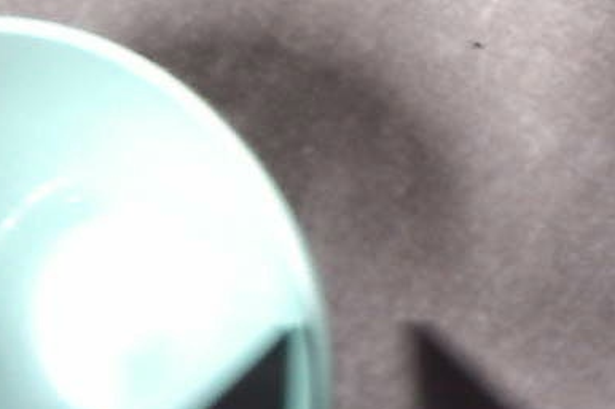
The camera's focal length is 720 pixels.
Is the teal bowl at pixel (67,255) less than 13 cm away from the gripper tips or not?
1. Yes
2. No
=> 1. Yes
